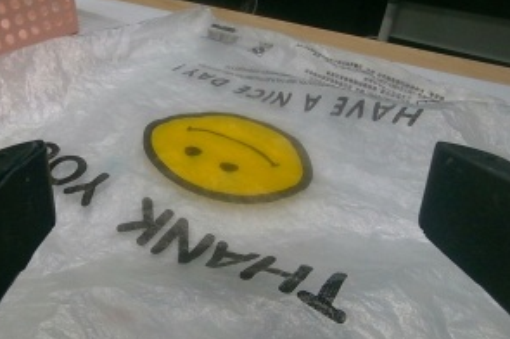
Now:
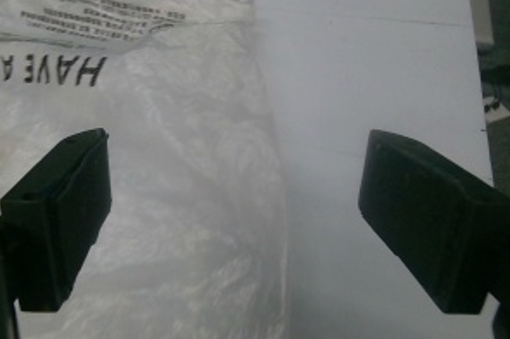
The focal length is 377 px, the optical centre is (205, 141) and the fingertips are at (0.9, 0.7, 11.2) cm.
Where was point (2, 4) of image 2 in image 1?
[290, 62]
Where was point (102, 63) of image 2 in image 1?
[420, 112]
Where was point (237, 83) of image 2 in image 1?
out of view
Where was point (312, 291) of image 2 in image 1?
out of view
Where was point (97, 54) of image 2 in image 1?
[412, 106]
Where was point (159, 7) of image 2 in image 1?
[425, 88]
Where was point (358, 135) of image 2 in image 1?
out of view
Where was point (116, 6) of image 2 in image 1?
[390, 80]
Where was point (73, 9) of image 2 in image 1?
[354, 76]
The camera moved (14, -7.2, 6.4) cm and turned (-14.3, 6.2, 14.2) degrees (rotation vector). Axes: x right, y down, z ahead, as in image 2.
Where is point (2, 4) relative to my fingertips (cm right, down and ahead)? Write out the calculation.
In image 1: (290, 62)
Lens distortion: small
Corrected for the turn = (290, 62) rotated by (14.3, -6.2, -14.2) degrees = (218, -56)
Shift in x = 218 - 2 = 216 px
Pixels from centre = 218 - 205 = 13 px
Depth = (focal length * move right - pixels from centre * move ahead) / shift = (377 * 14 - 13 * 6.4) / 216 = (5278 - 83.2) / 216 = 5194.8 / 216 = 24.1 cm
Right of the camera: about -13.1 cm
Down from the camera: about -8.9 cm
From the fingertips = (right, down, depth) - fingertips = (-13.1, -8.9, 24.1) - (0.9, 0.7, 11.2) = (-14.0, -9.6, 12.9) cm
Between the fingers? no
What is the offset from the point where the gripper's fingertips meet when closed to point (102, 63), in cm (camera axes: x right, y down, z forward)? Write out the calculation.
In image 1: (420, 112)
Lens distortion: small
Corrected for the turn = (420, 112) rotated by (14.3, -6.2, -14.2) degrees = (356, -30)
Shift in x = 356 - 102 = 254 px
Pixels from centre = 356 - 205 = 151 px
Depth = (focal length * move right - pixels from centre * move ahead) / shift = (377 * 14 - 151 * 6.4) / 254 = (5278 - 966.4) / 254 = 4311.6 / 254 = 17.0 cm
Right of the camera = (x - centre x) * depth / focal length = (102 - 205) * 17.0 / 377 = -4.6 cm
Down from the camera = (y - centre y) * depth / focal length = (63 - 141) * 17.0 / 377 = -3.5 cm
From the fingertips = (right, down, depth) - fingertips = (-4.6, -3.5, 17.0) - (0.9, 0.7, 11.2) = (-5.5, -4.2, 5.8) cm
Between the fingers? no
